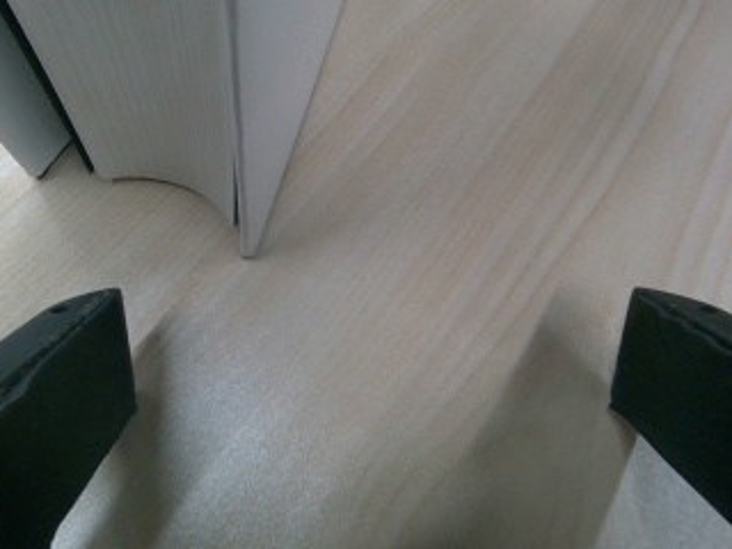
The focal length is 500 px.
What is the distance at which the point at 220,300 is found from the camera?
10.5cm

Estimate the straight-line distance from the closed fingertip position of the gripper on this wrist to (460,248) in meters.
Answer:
0.03

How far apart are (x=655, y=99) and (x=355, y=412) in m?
0.12

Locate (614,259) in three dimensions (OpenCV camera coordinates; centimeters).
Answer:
(5.6, -0.3, 11.7)

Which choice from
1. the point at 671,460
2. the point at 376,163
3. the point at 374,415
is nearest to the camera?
the point at 671,460

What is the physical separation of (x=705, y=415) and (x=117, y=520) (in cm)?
9.4

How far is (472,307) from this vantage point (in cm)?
10.9

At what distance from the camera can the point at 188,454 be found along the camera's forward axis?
92mm

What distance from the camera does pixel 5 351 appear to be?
0.06 meters

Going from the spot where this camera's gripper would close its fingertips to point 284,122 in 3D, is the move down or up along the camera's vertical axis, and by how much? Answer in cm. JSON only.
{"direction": "up", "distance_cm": 4.2}

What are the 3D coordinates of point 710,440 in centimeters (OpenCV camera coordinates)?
(4.4, 2.2, 6.8)

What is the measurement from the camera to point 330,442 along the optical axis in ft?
0.31

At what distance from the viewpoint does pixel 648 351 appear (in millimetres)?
80

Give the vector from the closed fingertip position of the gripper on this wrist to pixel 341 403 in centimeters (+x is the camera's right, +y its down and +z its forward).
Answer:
(-0.4, 1.8, -1.6)

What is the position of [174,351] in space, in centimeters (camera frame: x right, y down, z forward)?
(-4.0, 1.6, 10.0)

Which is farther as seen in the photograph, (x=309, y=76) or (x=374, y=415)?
(x=309, y=76)

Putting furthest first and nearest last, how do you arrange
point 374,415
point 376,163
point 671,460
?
1. point 376,163
2. point 374,415
3. point 671,460

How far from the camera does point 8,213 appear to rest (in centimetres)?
10.9

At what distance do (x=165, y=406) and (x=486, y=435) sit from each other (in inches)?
2.48

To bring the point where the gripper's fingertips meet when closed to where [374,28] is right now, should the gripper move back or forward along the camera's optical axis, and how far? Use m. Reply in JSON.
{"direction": "forward", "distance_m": 0.030}

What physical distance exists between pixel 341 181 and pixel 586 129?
0.216ft

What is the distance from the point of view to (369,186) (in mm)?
120

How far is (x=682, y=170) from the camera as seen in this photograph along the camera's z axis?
13.0cm

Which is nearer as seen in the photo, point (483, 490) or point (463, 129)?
point (483, 490)

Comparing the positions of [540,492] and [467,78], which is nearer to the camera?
[540,492]

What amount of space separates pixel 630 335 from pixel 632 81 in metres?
0.09
